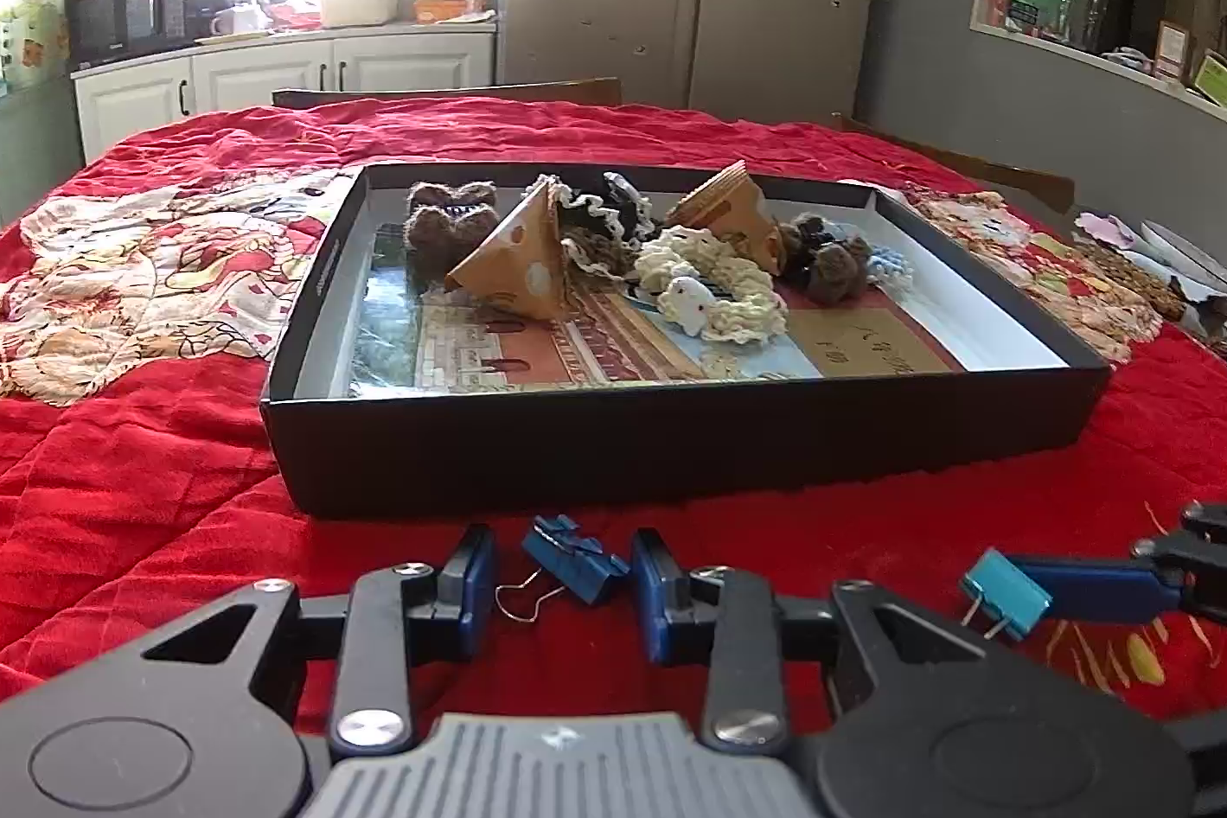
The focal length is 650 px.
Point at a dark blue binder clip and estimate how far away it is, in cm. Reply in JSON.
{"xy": [571, 557], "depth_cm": 15.7}
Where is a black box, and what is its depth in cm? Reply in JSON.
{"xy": [537, 451], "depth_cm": 17.0}
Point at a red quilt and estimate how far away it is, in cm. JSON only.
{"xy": [38, 533], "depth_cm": 15.1}
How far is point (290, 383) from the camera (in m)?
0.177
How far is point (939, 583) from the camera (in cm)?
16.2
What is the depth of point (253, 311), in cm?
26.4
